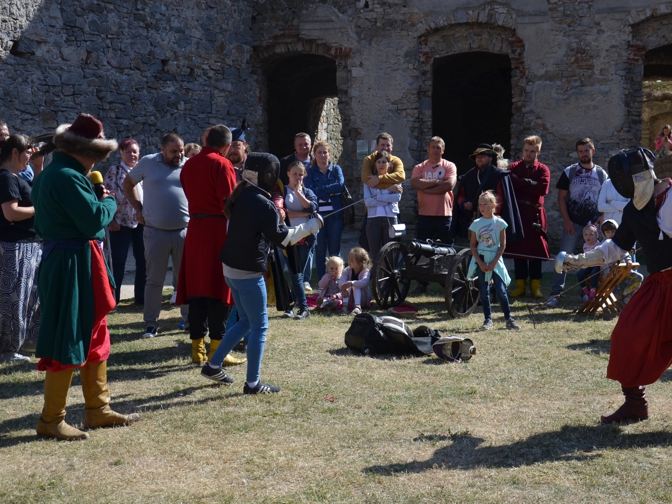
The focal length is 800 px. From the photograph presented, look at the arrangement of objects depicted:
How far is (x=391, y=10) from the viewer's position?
13.9 metres

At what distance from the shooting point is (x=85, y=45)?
1196 centimetres

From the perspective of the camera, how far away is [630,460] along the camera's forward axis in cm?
387

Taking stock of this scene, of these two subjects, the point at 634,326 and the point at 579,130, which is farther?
the point at 579,130

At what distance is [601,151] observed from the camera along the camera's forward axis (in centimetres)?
1330

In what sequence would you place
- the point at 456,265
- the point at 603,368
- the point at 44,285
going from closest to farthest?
the point at 44,285 → the point at 603,368 → the point at 456,265

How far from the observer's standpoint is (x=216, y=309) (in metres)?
5.81

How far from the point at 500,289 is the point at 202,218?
9.53 feet

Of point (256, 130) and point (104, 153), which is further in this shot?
point (256, 130)

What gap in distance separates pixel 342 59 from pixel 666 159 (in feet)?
27.4

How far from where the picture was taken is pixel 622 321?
4.40 metres

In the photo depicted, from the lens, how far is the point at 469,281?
26.3ft

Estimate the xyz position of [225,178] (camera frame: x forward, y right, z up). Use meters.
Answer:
(5.72, -0.78, 0.52)

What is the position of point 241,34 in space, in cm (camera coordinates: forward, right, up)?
(1422, -167, 386)

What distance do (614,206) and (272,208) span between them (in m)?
4.63

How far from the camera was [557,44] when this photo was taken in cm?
1337

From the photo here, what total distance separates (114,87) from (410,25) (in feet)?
16.7

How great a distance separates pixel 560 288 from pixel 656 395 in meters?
3.97

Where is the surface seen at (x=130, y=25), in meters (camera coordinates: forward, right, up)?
(12.48, -3.16, 3.50)

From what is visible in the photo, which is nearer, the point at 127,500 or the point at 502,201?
the point at 127,500

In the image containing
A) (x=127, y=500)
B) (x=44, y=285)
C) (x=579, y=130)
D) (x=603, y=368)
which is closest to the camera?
(x=127, y=500)

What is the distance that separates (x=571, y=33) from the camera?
13289 mm

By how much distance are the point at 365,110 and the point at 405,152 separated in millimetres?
1042
